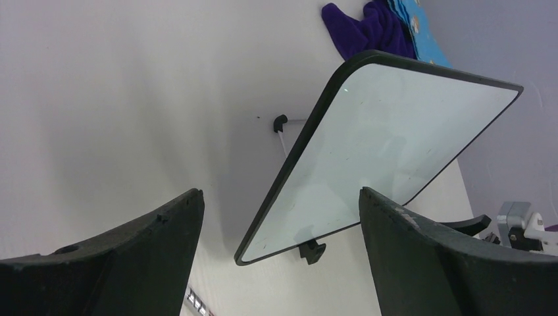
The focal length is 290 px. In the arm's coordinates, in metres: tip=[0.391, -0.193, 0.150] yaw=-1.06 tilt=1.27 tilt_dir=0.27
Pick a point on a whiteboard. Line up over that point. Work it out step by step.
Whiteboard: at (403, 110)
Where the gripper would land: (189, 217)
Error right in the image ≈ 0.086 m
Error up in the image ≈ 0.063 m
Image right, in the arm's axes = (cos(yaw), sin(yaw)) = (cos(-1.06), sin(-1.06)) = (0.489, -0.872)
Image up, in the arm's axes = (-sin(yaw), cos(yaw)) = (0.872, 0.489)
Move = error right × image right + error up × image up = 0.086 × (0.489, -0.872) + 0.063 × (0.872, 0.489) = (0.097, -0.044) m
New position = tip + move = (0.391, -0.193) + (0.097, -0.044) = (0.488, -0.237) m
Length of the move = √(0.097² + (-0.044)²) = 0.107 m
Already lined up (within 0.02 m)? 0.107 ≥ 0.02, so no
